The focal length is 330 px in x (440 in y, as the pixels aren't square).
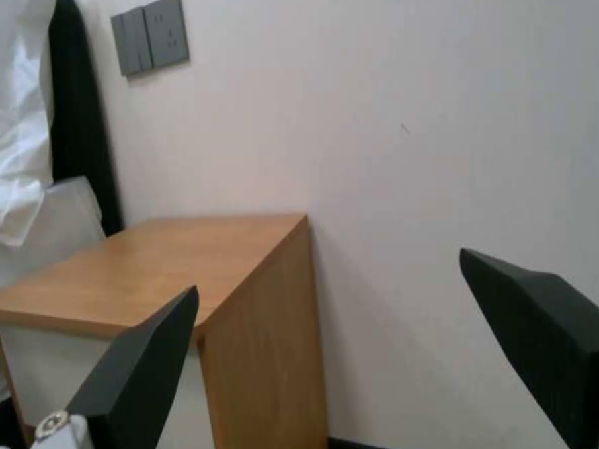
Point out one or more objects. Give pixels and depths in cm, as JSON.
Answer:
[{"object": "table", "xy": [186, 265], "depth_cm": 46.8}]

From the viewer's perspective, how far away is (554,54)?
429 mm

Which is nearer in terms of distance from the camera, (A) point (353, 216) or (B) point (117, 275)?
(B) point (117, 275)

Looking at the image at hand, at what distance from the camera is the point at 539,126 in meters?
0.45

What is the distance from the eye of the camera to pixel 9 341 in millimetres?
467

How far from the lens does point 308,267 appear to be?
60.7cm

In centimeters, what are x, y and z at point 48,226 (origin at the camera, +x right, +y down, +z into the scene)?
(-47.2, 0.2, 62.4)

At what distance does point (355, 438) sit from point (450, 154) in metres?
0.48

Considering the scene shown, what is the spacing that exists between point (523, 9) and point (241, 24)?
1.426ft

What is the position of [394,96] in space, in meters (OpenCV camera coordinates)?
(0.151, -0.152, 0.515)

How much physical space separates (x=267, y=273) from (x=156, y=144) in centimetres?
40.8

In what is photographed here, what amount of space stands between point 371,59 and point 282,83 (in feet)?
0.52

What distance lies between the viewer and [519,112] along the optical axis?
0.46 metres

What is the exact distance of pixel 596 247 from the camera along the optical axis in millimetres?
457

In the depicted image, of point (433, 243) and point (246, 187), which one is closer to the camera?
point (433, 243)

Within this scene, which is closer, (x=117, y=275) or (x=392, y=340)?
(x=117, y=275)

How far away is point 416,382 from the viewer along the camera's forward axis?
0.61 metres

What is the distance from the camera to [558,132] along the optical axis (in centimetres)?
44.5
